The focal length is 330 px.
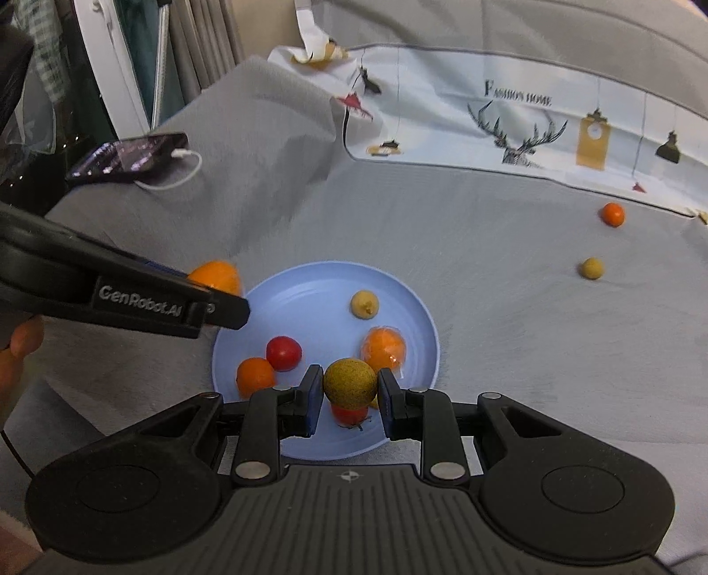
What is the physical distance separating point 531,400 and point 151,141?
460mm

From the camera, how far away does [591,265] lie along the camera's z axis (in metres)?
0.322

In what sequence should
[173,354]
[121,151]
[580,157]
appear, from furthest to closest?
[580,157] → [121,151] → [173,354]

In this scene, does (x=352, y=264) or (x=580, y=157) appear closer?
(x=352, y=264)

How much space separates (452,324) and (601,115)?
19.59 inches

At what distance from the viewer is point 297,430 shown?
3.70 inches

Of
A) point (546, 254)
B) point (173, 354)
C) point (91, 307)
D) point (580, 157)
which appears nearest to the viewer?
point (91, 307)

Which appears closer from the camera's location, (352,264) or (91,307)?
(91,307)

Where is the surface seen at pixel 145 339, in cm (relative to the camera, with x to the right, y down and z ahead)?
(-17.7, 3.7, 24.5)

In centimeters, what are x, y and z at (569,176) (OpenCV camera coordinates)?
(36.9, -20.4, 44.6)

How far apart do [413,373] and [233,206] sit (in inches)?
9.97

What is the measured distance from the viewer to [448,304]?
331mm

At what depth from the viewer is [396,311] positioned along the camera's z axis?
0.310m

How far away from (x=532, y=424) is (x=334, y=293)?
0.275 m

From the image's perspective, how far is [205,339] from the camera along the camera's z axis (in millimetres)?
287

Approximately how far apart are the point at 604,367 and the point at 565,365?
49mm

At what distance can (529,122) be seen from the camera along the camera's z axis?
47.5 centimetres

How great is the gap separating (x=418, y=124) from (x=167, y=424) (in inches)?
25.08

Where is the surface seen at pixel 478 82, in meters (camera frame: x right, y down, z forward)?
(0.225, -0.381, 0.466)

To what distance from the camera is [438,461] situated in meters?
0.060

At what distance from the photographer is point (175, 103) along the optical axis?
2.137 feet

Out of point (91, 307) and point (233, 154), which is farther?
point (233, 154)

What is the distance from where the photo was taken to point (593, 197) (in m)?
0.410
